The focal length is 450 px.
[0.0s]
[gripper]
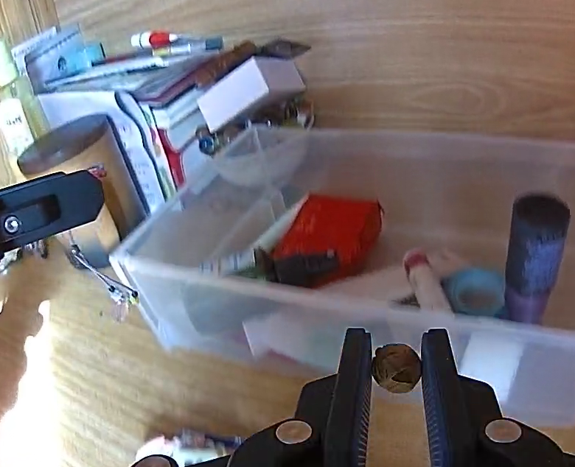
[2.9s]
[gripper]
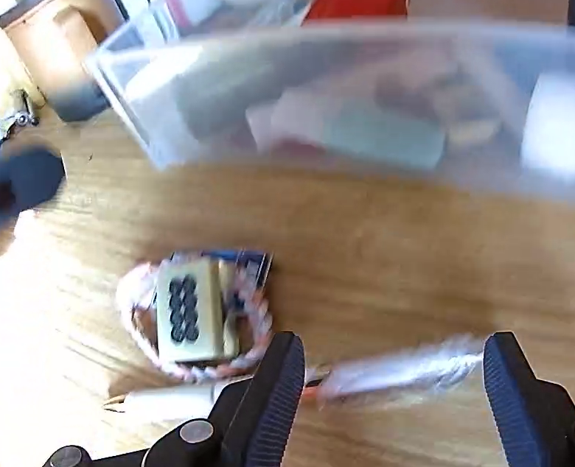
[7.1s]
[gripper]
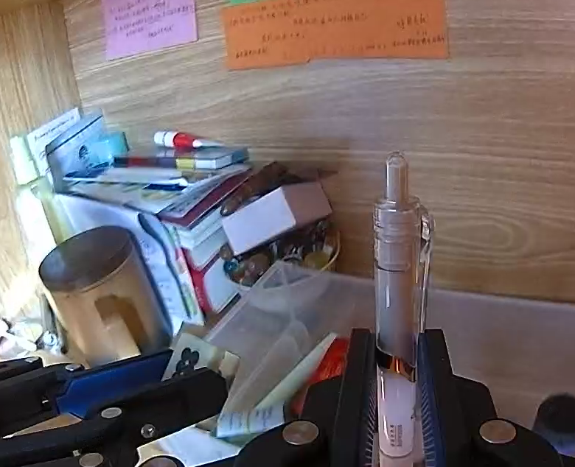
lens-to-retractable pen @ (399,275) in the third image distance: 0.114 meters
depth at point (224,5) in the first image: 0.412 meters
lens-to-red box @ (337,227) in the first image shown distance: 0.306 meters
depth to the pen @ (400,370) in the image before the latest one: 0.127 meters
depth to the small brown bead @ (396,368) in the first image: 0.120 meters
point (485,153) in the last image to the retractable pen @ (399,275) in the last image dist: 0.264 meters
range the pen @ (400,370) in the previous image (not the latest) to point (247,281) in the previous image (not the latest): 0.065 meters
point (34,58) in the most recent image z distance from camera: 0.476 meters
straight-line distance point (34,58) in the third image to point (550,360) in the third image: 0.621 meters
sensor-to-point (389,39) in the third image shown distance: 0.329 meters
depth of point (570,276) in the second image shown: 0.133 meters
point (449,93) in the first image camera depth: 0.365 meters
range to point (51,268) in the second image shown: 0.238 meters
